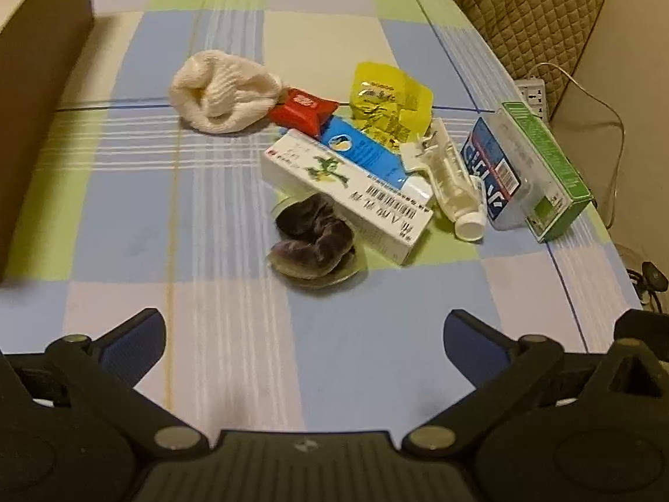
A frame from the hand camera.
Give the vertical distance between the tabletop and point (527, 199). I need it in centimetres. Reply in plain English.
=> It's 3.6 centimeters up.
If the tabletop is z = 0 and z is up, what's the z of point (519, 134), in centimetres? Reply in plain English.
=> Its height is 5.2 centimeters.
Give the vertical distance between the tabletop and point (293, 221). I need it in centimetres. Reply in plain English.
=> It's 2.7 centimeters up.
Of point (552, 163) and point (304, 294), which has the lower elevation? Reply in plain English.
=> Point (304, 294) is lower.
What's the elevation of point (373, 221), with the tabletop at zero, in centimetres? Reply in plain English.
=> It's 2.5 centimeters up.
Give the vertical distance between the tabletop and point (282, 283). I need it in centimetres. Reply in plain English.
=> Its height is 0.0 centimeters.
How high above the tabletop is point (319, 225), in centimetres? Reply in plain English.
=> It's 3.3 centimeters up.
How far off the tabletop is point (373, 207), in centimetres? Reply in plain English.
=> Its height is 2.5 centimeters.
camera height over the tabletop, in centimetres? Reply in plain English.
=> It's 25.3 centimeters up.
